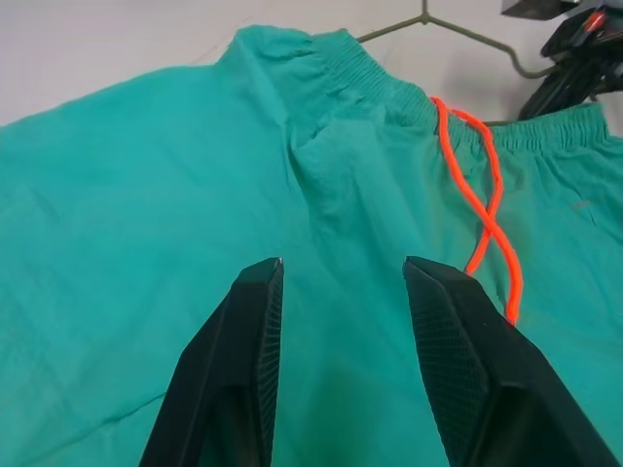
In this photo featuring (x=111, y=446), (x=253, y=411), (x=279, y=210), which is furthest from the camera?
(x=279, y=210)

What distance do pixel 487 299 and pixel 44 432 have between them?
176 mm

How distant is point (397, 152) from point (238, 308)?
0.643ft

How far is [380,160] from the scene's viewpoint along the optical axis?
0.22m

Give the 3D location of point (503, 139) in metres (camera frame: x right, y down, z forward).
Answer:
(0.131, -0.065, 0.260)

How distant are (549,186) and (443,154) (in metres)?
0.07

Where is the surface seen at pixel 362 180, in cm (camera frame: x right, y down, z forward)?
(2.9, -3.1, 21.6)

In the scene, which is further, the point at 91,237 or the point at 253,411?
the point at 91,237

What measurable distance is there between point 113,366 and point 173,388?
12.5 centimetres

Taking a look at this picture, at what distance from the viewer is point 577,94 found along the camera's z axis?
0.899ft

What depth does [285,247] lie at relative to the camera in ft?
0.67

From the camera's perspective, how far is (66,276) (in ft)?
0.61

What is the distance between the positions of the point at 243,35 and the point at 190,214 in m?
0.17

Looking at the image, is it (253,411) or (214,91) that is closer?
(253,411)

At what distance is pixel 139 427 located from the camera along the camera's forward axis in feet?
0.51

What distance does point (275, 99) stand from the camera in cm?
27.3

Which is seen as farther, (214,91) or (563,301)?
(214,91)

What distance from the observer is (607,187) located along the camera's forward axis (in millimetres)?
238

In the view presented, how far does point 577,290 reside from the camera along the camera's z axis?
20.5 centimetres

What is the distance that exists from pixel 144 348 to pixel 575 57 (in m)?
0.33

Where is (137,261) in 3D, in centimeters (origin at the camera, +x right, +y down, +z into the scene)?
(-8.8, 1.3, 19.5)

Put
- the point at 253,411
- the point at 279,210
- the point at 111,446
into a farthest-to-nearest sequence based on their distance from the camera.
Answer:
the point at 279,210 > the point at 111,446 > the point at 253,411

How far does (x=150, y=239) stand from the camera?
8.04 inches
